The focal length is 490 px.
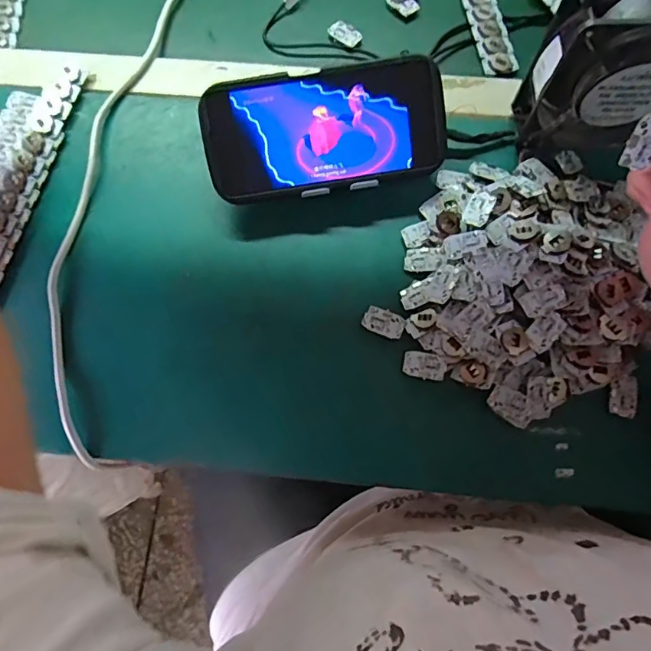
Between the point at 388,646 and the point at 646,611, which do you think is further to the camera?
the point at 646,611

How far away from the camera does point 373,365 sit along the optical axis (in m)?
0.363

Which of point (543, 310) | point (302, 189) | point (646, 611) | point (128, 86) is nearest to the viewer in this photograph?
point (646, 611)

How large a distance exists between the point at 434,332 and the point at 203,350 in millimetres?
177

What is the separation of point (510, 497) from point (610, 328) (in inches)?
5.34

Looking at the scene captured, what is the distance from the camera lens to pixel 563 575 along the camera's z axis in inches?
10.06

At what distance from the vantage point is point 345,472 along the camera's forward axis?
371 mm

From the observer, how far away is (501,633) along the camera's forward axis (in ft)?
0.667

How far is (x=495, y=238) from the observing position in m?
0.353

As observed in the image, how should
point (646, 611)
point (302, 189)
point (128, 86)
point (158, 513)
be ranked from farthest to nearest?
1. point (158, 513)
2. point (128, 86)
3. point (302, 189)
4. point (646, 611)

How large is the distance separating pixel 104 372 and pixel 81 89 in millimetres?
248

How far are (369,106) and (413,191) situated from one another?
0.070 m

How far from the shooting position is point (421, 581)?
0.745 ft

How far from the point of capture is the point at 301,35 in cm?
44.8

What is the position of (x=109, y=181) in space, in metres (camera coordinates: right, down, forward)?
(-0.179, -0.119, 0.406)

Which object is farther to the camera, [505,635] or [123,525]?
[123,525]

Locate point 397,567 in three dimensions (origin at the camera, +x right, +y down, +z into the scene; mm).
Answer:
(36, 119, 240)

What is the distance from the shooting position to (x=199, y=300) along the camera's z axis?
1.264ft

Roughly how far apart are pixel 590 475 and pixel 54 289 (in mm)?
415

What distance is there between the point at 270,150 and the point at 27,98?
23.3 cm

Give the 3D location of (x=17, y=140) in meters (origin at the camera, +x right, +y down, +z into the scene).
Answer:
(-0.256, -0.154, 0.406)

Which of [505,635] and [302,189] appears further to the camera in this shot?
[302,189]

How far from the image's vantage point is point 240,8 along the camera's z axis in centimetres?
45.9
